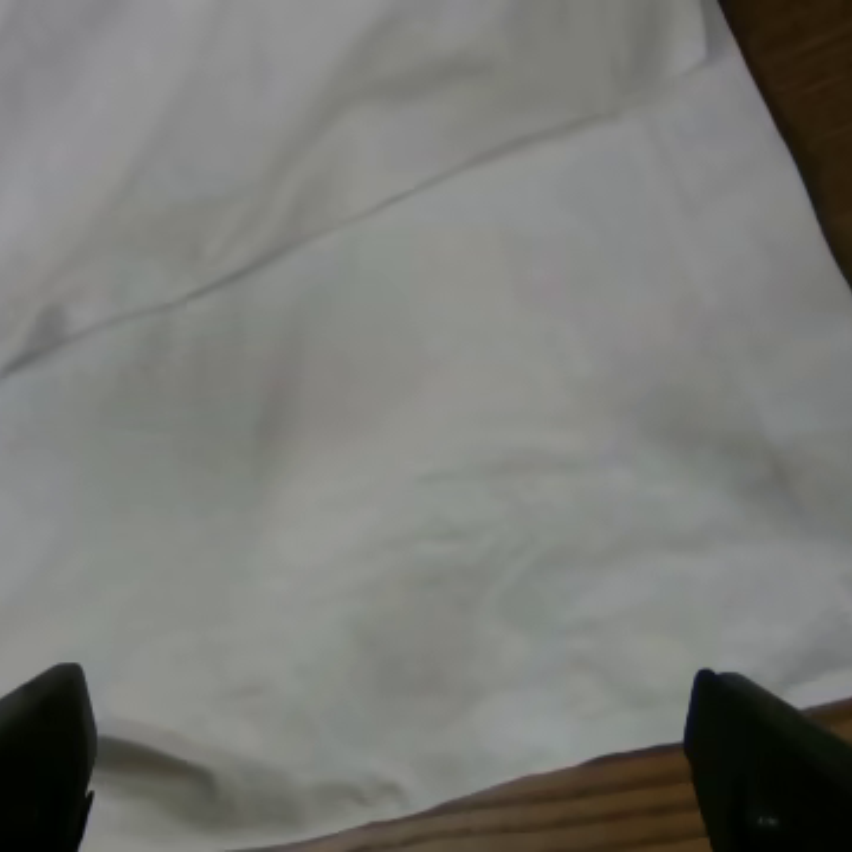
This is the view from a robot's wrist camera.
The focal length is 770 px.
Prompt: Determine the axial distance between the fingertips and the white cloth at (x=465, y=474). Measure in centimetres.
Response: 9.0 cm

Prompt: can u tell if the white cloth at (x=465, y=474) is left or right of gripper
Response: Right

